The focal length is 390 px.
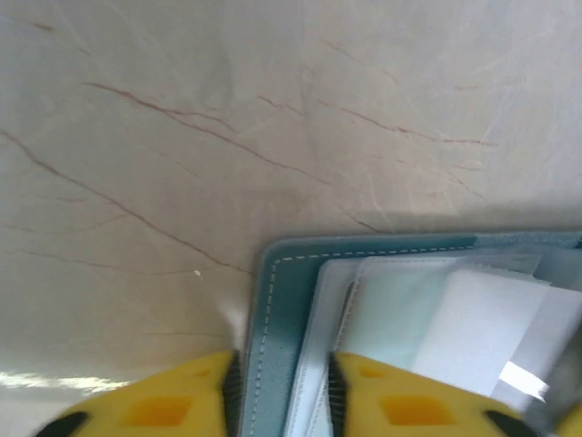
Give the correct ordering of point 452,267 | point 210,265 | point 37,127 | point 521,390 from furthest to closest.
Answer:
point 521,390
point 452,267
point 210,265
point 37,127

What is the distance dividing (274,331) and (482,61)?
0.08 metres

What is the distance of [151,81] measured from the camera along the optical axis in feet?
0.21

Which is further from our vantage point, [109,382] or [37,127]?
[109,382]

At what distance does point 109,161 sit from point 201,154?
0.02m

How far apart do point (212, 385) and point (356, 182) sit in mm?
51

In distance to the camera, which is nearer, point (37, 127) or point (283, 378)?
point (37, 127)

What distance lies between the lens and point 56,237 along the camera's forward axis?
0.07 meters

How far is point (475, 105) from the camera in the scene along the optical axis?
0.09 metres

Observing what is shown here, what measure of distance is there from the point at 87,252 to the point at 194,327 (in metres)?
0.03

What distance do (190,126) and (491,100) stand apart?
0.222 feet

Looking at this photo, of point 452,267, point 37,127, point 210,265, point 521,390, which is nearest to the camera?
point 37,127

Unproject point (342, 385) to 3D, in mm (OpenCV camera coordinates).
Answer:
(10, 33, 76)

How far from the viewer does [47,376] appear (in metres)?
0.08

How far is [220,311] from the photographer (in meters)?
0.09

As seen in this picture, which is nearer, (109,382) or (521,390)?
(109,382)

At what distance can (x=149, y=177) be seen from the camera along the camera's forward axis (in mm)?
70

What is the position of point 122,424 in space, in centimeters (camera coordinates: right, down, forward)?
(-2.7, 3.3, 5.9)

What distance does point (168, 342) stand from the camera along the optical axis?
87mm

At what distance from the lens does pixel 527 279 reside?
0.12 metres

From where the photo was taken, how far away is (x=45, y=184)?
6.4 centimetres

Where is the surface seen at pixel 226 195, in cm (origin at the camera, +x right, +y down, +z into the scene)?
(-1.3, -0.4, 7.6)

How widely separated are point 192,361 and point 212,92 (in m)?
0.05
